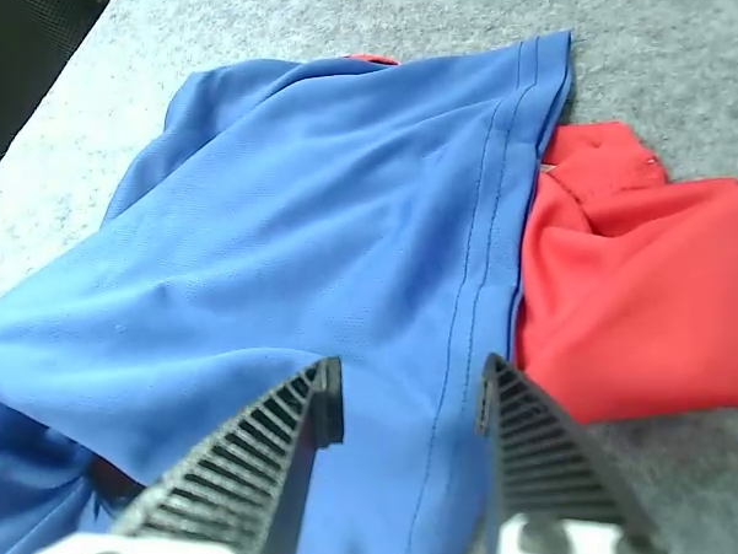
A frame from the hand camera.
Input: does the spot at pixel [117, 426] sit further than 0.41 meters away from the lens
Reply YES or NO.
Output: NO
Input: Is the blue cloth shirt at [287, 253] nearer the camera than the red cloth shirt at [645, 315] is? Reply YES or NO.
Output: NO
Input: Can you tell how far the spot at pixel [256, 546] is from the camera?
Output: 0.08 meters
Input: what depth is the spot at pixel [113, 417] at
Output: 0.17 meters
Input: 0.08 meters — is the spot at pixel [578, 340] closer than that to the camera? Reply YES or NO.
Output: NO
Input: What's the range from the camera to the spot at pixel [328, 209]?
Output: 0.21 meters
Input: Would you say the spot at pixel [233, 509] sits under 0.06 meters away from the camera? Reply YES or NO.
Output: NO
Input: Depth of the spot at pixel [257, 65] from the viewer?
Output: 0.24 meters
